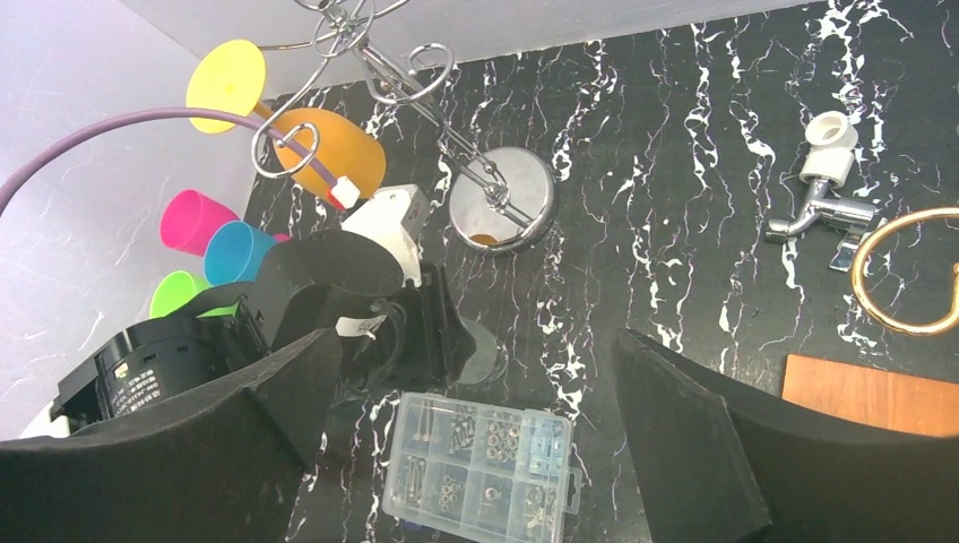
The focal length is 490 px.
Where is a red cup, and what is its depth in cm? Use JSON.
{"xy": [195, 215], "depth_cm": 64.9}
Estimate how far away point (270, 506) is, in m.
0.101
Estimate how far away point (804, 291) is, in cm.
46.6
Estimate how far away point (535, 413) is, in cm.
50.9
